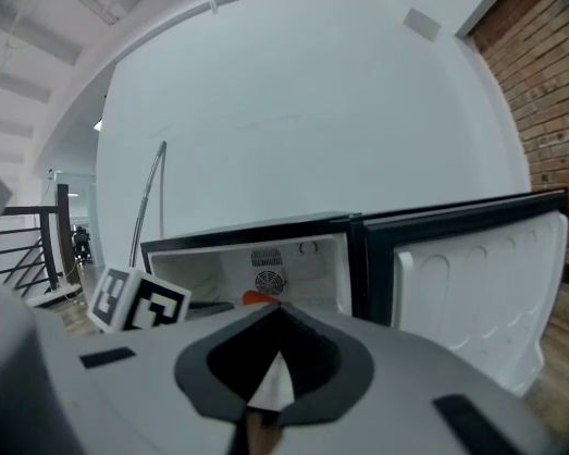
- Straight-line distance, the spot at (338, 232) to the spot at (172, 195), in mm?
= 762
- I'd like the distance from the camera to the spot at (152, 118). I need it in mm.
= 643
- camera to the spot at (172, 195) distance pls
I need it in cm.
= 65.9
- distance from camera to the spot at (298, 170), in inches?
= 23.7
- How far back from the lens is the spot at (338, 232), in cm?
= 19.2
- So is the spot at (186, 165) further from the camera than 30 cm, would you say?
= Yes
